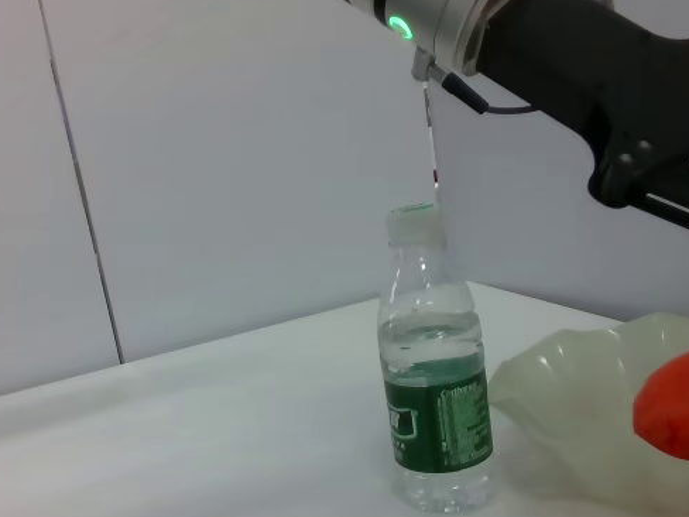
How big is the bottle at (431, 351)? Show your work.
Physical size ≈ 17.7 cm
Edge pixels: (414, 207), (451, 513)
Apparent size = sqrt((451 - 414)^2 + (513 - 207)^2) = 308 px
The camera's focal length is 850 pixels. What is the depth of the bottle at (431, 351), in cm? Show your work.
Depth = focal length * physical size / apparent size = 850 * 17.7 / 308 = 48.8 cm
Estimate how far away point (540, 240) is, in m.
0.898
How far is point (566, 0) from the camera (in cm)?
36.5
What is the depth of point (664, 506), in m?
0.462
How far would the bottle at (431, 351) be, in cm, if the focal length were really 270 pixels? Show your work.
Depth = focal length * physical size / apparent size = 270 * 17.7 / 308 = 15.5 cm
